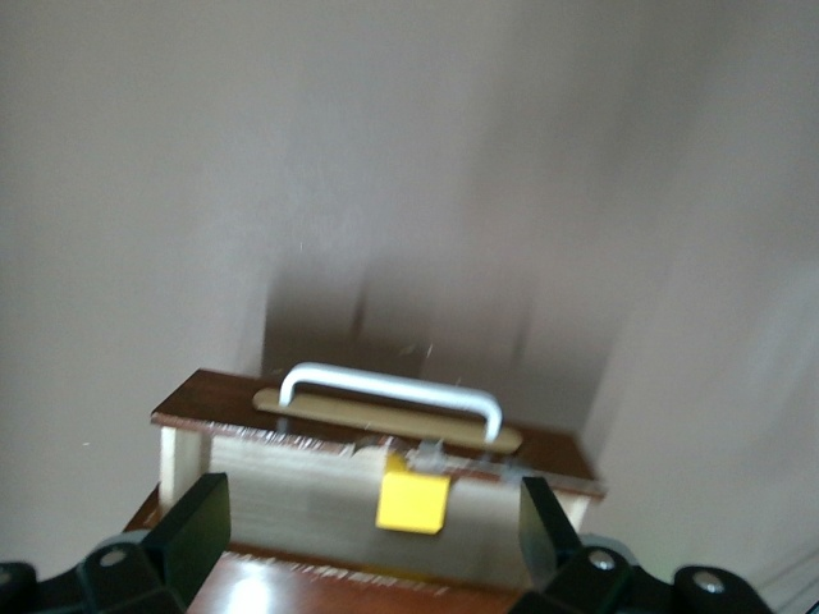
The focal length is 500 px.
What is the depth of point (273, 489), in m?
0.427
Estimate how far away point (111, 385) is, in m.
0.550
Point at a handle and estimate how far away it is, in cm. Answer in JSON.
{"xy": [392, 385], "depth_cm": 37.3}
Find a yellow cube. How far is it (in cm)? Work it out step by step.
Position in the image: (412, 495)
Edge pixels: (380, 489), (447, 502)
Size in the image = √((447 − 380)² + (502 − 489)²) = 68 px
Real size ≈ 5.3 cm
Distance = focal length × real size ÷ size in the image = 500 × 5.3 ÷ 68 = 39.0 cm
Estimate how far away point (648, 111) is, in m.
0.442
